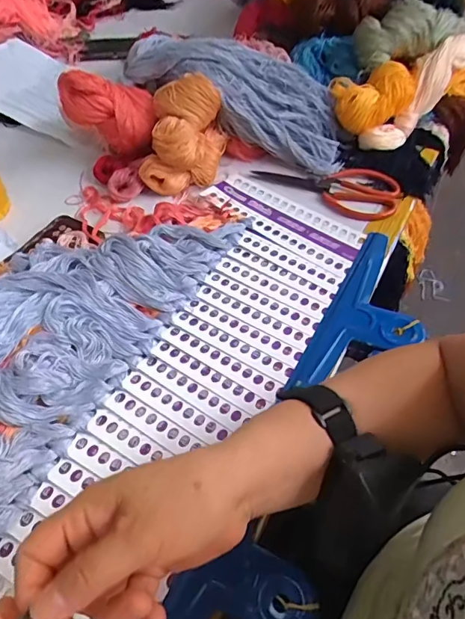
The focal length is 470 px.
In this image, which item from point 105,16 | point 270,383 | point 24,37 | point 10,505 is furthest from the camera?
point 105,16

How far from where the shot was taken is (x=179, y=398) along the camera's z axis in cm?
46.6

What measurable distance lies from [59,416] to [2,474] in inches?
2.63

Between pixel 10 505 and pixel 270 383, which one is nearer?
pixel 10 505

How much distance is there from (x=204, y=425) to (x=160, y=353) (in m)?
0.094

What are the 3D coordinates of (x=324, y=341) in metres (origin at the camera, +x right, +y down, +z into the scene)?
(0.099, 0.034, 0.501)

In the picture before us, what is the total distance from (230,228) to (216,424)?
264mm

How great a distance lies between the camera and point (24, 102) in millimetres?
802

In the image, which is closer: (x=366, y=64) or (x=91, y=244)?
(x=91, y=244)

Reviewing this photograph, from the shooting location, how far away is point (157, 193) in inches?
25.86

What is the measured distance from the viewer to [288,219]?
2.069 feet

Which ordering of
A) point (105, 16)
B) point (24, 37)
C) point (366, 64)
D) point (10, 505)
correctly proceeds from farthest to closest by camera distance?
1. point (105, 16)
2. point (24, 37)
3. point (366, 64)
4. point (10, 505)

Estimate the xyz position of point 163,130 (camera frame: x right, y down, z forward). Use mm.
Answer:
(-89, -231, 603)

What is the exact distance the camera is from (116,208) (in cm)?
64.6

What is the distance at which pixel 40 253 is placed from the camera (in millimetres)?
539

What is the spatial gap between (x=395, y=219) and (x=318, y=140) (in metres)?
0.172

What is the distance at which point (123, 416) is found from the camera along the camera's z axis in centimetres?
45.3

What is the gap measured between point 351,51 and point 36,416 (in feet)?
2.247

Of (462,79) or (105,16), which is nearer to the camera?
(462,79)

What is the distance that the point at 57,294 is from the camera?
0.485 m

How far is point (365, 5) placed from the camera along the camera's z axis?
0.765 meters

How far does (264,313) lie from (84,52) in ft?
2.392

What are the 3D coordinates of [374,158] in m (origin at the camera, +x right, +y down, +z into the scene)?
(0.208, -0.223, 0.687)
